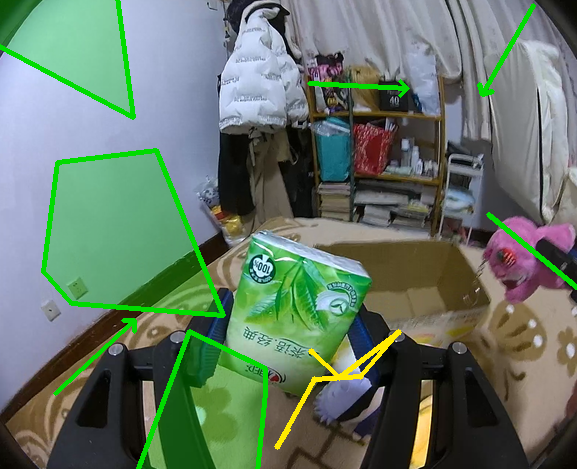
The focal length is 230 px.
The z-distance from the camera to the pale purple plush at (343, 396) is 20 cm.
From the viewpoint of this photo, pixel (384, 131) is 94 cm away.
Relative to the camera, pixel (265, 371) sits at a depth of 9 cm.
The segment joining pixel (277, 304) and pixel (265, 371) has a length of 4 cm.
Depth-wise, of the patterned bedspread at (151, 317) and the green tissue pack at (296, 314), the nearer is the green tissue pack.
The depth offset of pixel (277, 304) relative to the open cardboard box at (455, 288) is -20 cm.
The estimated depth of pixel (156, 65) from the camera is 80 cm.
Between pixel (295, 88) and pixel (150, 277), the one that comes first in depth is pixel (295, 88).
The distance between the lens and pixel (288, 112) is 96 cm.
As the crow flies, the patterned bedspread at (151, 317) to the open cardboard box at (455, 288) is 57 cm.
